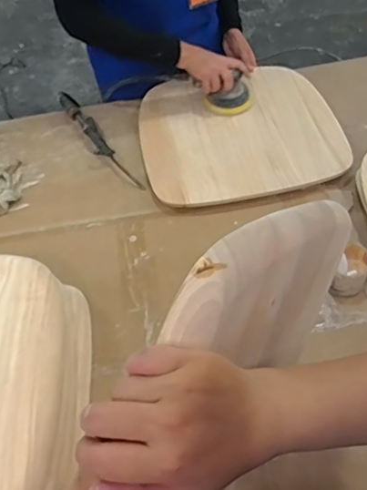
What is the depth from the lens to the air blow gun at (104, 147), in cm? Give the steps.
Opposite edges: (67, 93), (136, 186)
True span across the line of sight ≈ 25.7 cm
Span in the image = √((136 − 67)² + (186 − 93)²) = 116 px
Focal length ≈ 510 px
Distance from the camera = focal length × true span ÷ span in the image = 510 × 25.7 ÷ 116 = 113.0 cm
